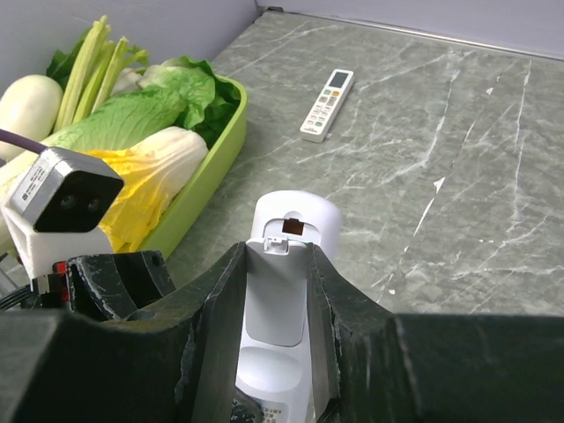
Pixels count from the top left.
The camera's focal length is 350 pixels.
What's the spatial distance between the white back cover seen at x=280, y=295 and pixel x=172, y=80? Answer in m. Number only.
0.432
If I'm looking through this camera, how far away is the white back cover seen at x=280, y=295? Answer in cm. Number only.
15.2
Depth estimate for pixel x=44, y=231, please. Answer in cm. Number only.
18.1
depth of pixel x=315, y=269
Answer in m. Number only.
0.111
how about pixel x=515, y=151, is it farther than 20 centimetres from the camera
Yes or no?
Yes.
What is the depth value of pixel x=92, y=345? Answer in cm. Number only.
3.7
